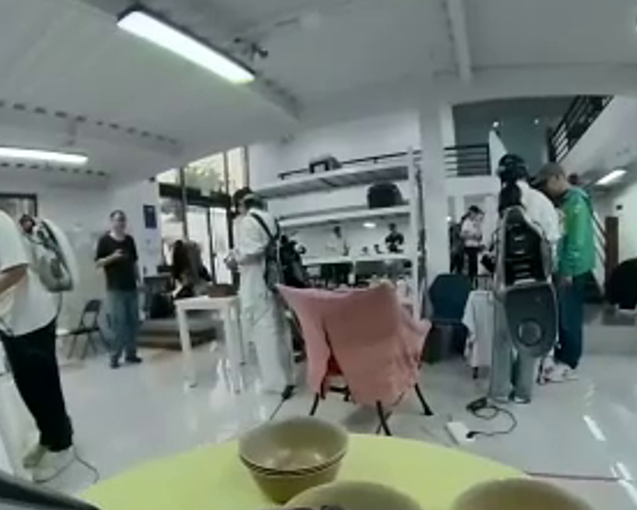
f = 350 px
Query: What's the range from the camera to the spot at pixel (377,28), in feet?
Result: 9.3 feet
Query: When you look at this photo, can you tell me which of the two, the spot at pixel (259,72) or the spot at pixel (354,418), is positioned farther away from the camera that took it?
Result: the spot at pixel (259,72)
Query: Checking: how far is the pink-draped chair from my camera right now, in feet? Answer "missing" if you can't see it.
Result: 5.2 feet
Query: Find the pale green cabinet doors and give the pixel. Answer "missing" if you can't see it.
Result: missing
